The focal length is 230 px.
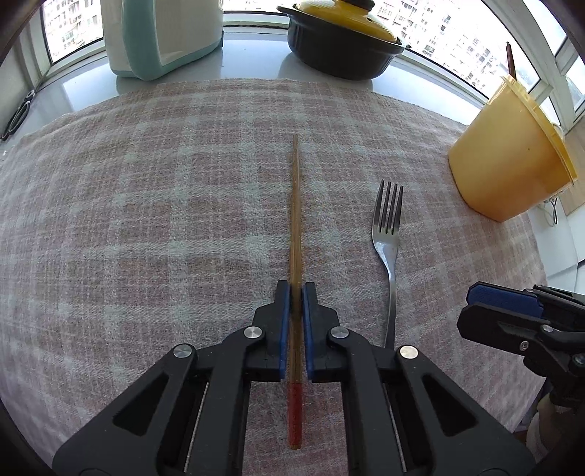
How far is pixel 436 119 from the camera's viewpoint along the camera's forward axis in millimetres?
258

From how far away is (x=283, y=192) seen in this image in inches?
5.97

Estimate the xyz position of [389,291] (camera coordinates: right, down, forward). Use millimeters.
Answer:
(65, 40, 139)

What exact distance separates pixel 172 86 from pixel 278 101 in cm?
11.8

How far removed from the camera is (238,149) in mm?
159

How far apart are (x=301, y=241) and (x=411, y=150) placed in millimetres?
164

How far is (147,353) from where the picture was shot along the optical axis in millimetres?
94

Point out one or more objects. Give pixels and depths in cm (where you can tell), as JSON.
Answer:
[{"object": "checked cloth", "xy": [146, 220], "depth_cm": 12.4}, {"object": "yellow lid", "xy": [342, 17]}, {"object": "chopstick", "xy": [294, 205], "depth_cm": 14.6}]

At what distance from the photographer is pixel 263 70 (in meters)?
0.216

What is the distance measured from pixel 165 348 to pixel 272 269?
0.080 metres

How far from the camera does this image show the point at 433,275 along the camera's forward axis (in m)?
0.152

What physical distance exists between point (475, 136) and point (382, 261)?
18.4 cm

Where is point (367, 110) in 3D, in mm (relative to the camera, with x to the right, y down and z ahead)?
(83, -136, 218)

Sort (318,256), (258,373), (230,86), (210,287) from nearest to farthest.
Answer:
1. (258,373)
2. (210,287)
3. (318,256)
4. (230,86)

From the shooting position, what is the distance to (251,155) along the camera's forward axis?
0.159 metres

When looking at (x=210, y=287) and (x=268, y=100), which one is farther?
(x=268, y=100)

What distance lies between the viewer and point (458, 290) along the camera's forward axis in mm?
152

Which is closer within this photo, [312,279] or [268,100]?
[312,279]
